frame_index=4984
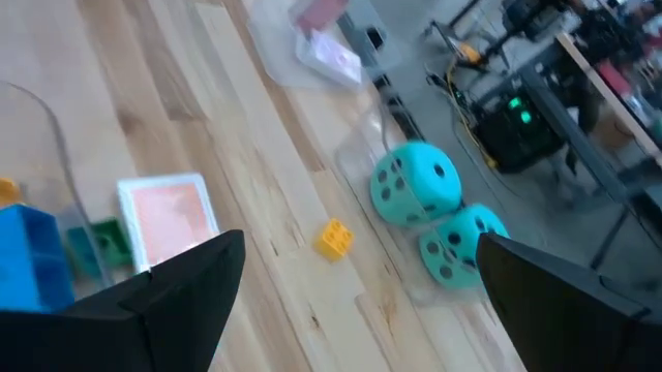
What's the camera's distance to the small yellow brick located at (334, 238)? 348 mm
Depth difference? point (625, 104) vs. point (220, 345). 2030 mm
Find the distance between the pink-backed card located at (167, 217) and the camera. 270 mm
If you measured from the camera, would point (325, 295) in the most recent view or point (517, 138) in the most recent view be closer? point (325, 295) in the most recent view
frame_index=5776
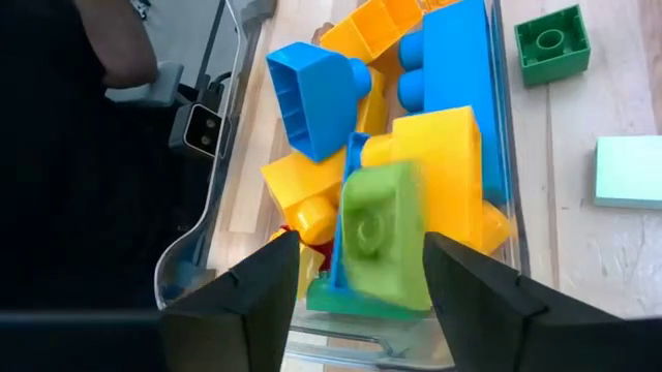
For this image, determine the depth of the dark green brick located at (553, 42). 195 mm
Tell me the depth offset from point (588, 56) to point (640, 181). -27 mm
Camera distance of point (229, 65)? 389 mm
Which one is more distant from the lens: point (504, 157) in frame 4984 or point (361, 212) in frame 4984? point (504, 157) in frame 4984
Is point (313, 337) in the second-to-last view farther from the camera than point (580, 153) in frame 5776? yes
